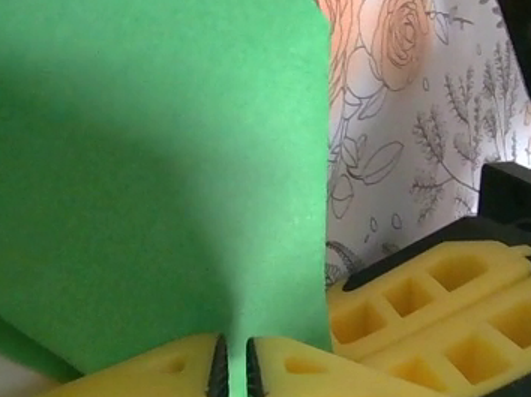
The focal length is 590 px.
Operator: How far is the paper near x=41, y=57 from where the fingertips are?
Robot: 5.7 cm
